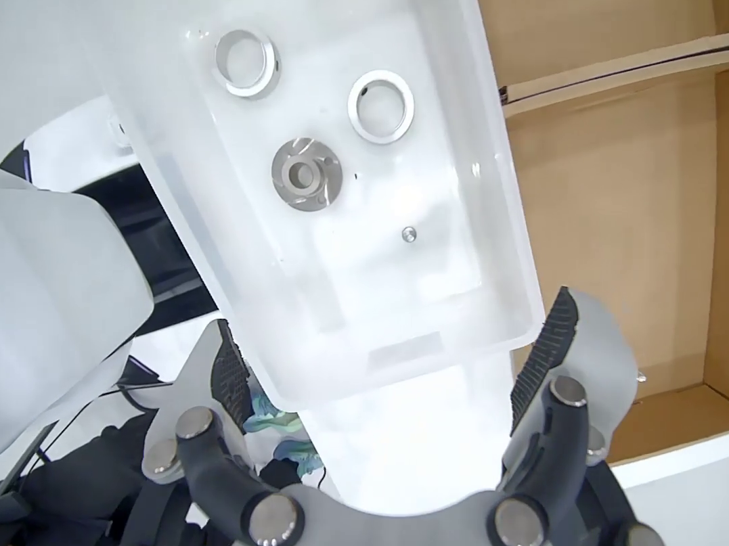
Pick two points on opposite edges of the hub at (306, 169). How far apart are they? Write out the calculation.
Real span ≈ 5.6 cm
Edge pixels: (303, 138), (311, 211)
Span in pixels = √((311 - 303)² + (211 - 138)²) = 73 px
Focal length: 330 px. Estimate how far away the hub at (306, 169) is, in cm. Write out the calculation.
Depth = focal length × real span / span in pixels = 330 × 5.6 / 73 = 25.3 cm
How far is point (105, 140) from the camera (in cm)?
55.1
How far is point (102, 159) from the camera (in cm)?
56.0
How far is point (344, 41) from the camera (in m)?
0.232
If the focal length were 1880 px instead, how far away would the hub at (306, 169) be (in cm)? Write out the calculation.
Depth = focal length × real span / span in pixels = 1880 × 5.6 / 73 = 144.2 cm
